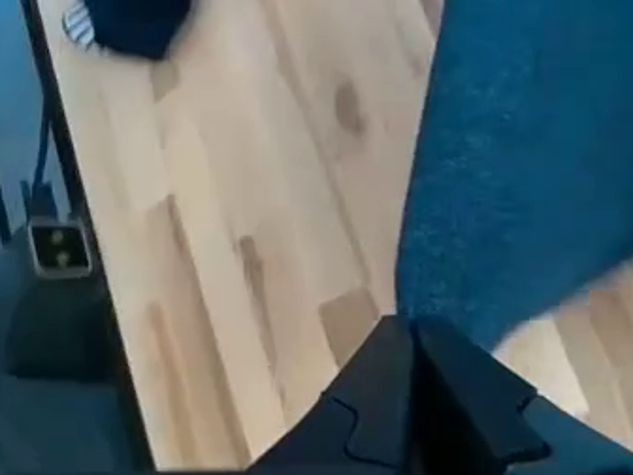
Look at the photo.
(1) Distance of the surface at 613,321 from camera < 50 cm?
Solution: yep
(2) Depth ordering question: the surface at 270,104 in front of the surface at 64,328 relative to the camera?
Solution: yep
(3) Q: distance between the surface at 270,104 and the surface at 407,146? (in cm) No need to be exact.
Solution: 11 cm
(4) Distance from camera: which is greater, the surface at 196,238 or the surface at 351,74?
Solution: the surface at 196,238
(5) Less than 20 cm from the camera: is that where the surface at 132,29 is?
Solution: nope
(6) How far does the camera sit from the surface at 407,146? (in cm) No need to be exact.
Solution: 34 cm
